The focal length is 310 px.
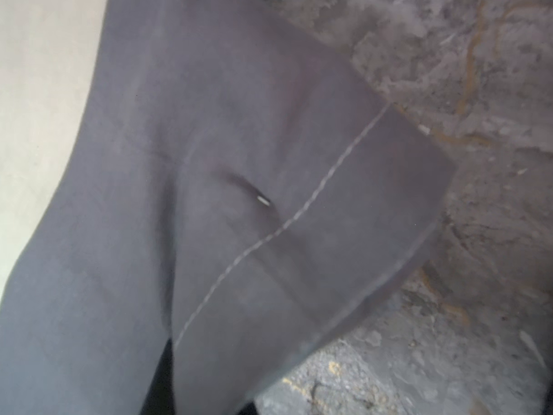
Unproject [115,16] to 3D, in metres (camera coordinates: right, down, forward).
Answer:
(-0.046, -0.051, 0.076)

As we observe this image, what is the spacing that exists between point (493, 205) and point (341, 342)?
7.9 cm

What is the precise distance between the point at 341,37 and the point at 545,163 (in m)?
0.09

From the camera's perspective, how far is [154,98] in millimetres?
81

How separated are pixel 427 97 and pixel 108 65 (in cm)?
12.5

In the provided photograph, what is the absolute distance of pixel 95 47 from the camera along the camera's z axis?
75 mm

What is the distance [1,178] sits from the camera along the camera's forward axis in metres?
0.08

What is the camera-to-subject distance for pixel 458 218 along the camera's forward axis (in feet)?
0.47

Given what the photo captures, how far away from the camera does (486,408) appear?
14.8 cm

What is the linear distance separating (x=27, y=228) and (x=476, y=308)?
0.17 metres

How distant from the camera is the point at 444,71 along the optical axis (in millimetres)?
140

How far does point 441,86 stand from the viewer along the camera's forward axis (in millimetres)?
140

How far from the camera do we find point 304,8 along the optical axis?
13.9 cm

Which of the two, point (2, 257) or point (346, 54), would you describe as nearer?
point (2, 257)

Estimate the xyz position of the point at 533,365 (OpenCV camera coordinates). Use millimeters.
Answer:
(93, 54, 146)

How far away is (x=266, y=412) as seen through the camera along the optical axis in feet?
0.50

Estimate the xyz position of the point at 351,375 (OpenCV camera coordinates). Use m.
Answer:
(0.030, 0.067, 0.149)

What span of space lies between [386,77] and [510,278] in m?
0.09

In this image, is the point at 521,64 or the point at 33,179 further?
the point at 521,64

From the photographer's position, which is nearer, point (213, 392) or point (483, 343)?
point (213, 392)

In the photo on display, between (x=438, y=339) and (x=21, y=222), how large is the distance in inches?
6.35
